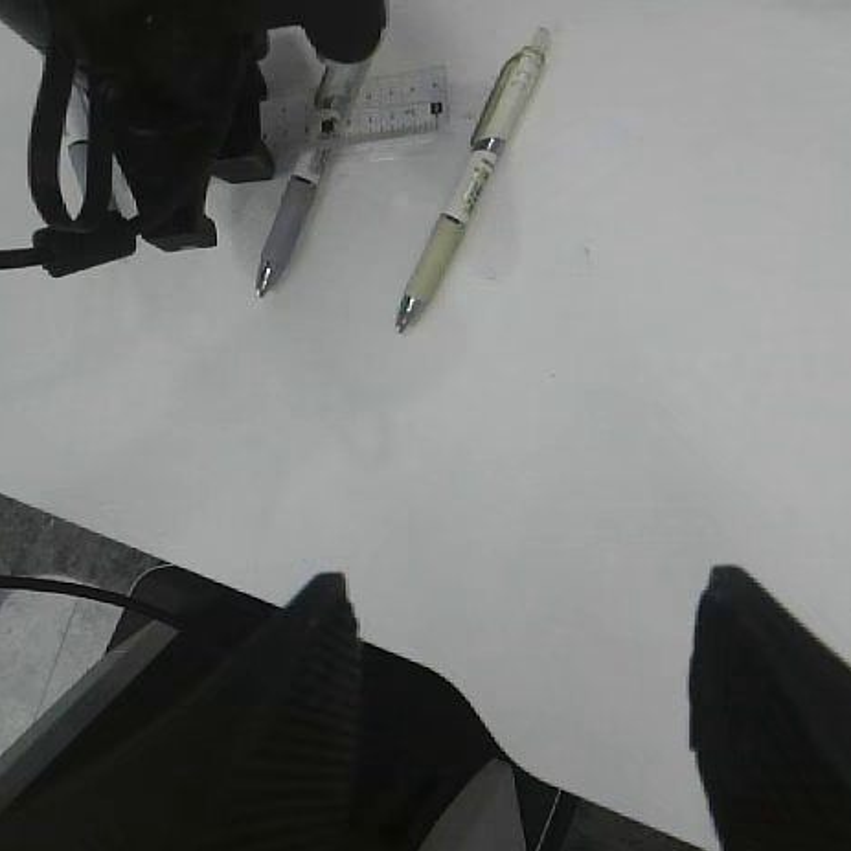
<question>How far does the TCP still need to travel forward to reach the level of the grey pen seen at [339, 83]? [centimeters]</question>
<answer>33.0</answer>
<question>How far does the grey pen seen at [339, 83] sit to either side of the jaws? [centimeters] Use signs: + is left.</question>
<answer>7.4</answer>
